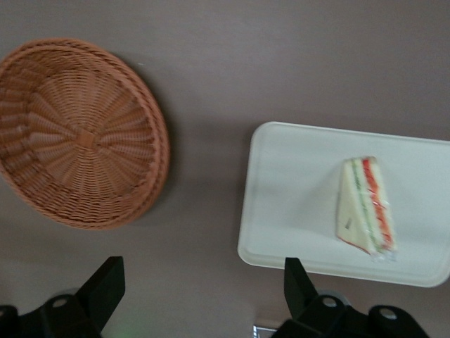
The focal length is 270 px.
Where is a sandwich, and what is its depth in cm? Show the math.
Position in the image: (365, 208)
Opposite edges: (353, 159), (368, 253)
Apparent span = sqrt((368 - 353)**2 + (253 - 159)**2) = 95 px
Actual span ~ 14.5 cm
Distance from the camera = focal length * actual span / apparent span = 270 * 14.5 / 95 = 41.2 cm
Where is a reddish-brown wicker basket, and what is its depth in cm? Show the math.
Position in the image: (77, 134)
Opposite edges: (85, 43), (85, 228)
Apparent span = 228 - 43 = 185 px
Actual span ~ 28.6 cm
Distance from the camera = focal length * actual span / apparent span = 270 * 28.6 / 185 = 41.7 cm
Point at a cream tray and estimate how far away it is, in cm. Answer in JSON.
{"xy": [295, 183], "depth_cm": 45.6}
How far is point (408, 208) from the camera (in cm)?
45.4
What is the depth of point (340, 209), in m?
0.461
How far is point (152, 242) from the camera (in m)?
0.517
